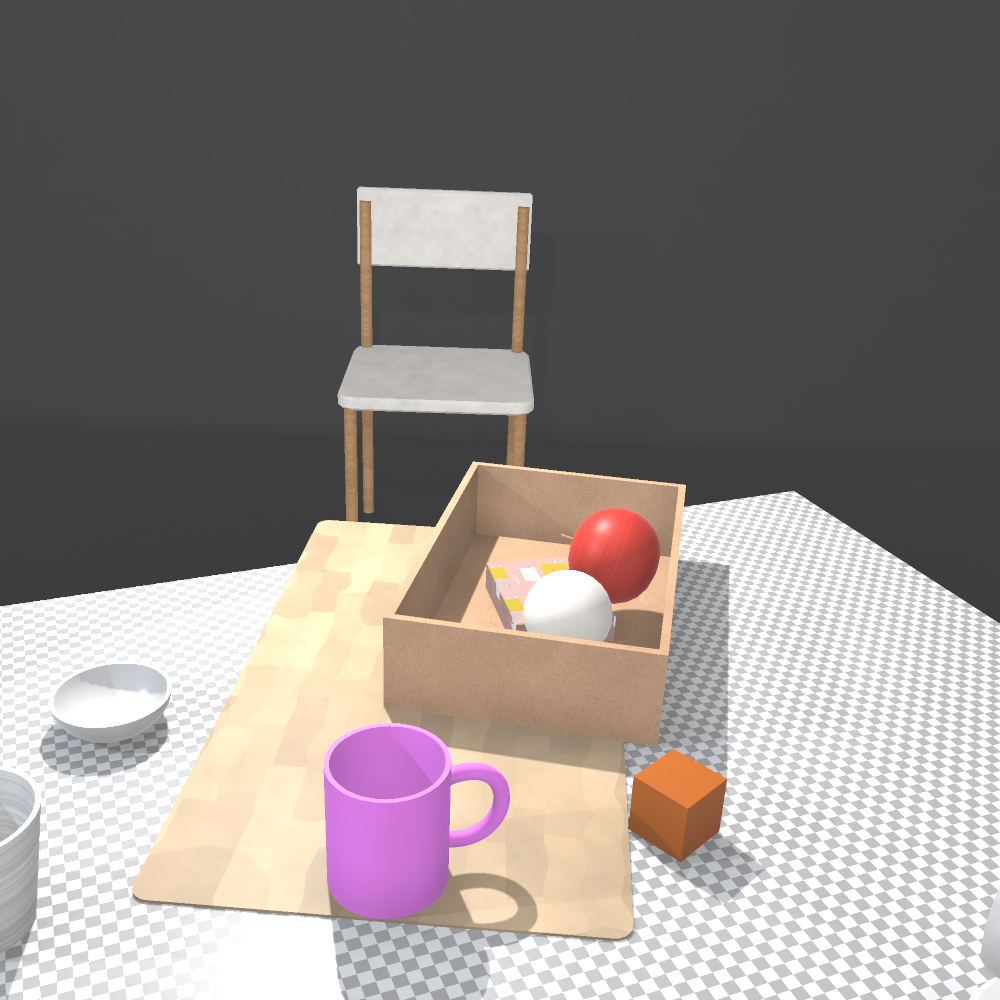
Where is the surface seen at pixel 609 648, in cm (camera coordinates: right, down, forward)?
(7.5, 10.1, 76.0)

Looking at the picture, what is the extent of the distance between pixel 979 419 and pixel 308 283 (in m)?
2.12

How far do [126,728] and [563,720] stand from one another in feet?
0.98

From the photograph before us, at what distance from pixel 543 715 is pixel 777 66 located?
8.994 ft

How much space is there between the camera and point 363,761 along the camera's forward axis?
26.04 inches

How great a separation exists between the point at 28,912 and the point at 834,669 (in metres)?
0.60

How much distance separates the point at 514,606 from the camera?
35.48 inches

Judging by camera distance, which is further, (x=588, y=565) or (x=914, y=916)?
(x=588, y=565)

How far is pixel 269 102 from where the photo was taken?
10.137ft

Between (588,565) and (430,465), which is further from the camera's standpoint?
(430,465)

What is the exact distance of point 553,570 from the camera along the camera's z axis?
96.1 cm

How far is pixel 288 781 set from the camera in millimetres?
734

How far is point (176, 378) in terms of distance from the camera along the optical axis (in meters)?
3.42

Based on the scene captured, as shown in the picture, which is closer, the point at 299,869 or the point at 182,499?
the point at 299,869

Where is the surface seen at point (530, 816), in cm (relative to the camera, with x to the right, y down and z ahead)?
(1.9, 20.2, 71.2)

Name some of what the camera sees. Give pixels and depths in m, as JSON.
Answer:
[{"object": "bowl", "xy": [111, 700], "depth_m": 0.803}, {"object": "ball", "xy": [568, 606], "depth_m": 0.807}]

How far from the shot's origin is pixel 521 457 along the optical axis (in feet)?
8.28

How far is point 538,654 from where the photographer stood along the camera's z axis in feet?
2.54
